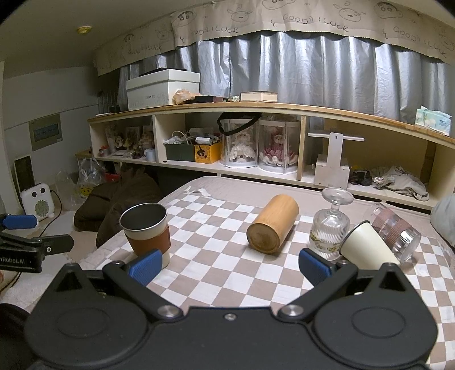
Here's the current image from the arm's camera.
Width-wise, the wooden cylinder comes in at 6.6 centimeters.
The checkered cloth at pixel x=213, y=269 and the wooden cylinder at pixel x=267, y=231 sit about 11.4 centimeters from each other.
The range from the camera to the cup at pixel x=139, y=234 is 29.2 centimeters.
